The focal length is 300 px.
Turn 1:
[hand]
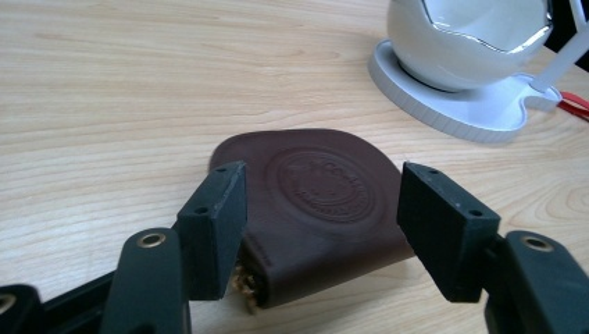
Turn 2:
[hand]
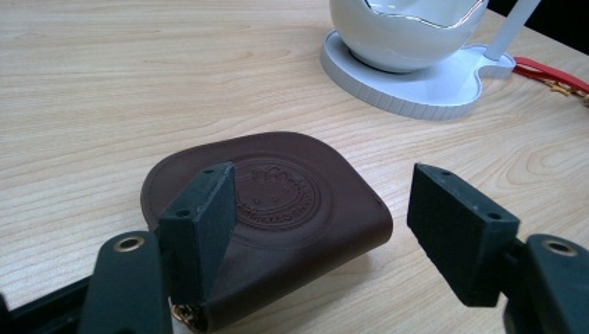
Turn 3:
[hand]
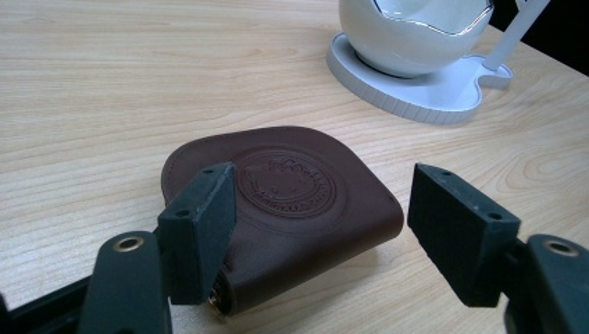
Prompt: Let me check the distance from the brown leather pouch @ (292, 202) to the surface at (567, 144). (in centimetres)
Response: Approx. 34 centimeters

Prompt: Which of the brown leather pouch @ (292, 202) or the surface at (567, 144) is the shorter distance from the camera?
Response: The brown leather pouch @ (292, 202)

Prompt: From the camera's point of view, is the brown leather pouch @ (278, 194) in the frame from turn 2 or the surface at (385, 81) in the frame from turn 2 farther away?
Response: The surface at (385, 81) in the frame from turn 2

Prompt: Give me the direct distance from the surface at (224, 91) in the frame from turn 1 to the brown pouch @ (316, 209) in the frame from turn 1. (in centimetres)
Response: Approx. 14 centimeters

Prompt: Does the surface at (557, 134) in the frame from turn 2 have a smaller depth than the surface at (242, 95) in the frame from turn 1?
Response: No

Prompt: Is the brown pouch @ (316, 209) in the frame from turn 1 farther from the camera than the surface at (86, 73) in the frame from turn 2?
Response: No

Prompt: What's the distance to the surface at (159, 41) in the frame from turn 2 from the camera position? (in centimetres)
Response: Approx. 29 centimeters

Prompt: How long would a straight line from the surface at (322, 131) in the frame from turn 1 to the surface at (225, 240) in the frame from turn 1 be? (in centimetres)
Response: Approx. 12 centimeters

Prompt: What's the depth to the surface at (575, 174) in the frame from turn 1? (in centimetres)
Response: Approx. 28 centimeters

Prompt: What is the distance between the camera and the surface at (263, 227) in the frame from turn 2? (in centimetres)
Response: Approx. 13 centimeters

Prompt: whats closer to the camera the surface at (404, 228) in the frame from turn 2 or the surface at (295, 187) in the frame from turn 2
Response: The surface at (295, 187) in the frame from turn 2

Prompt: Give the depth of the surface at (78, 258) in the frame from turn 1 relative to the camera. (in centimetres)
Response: Approx. 13 centimeters

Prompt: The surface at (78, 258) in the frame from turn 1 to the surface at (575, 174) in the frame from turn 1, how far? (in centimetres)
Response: Approx. 39 centimeters

